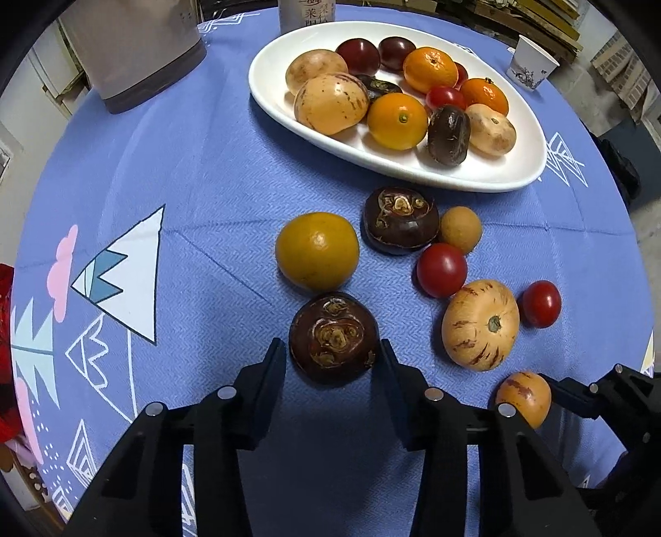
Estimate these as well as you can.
Would you say the point at [368, 372] lies more than 17 cm from where the camera is?
No

What depth would a depth sensor at the camera report for the point at [480, 116], in cm? Reply in plain English.
12.8 cm from the camera.

Can you tell how far the point at [350, 403] is from the camera, in cm? Reply in plain English.
Roughly 11.8 cm.

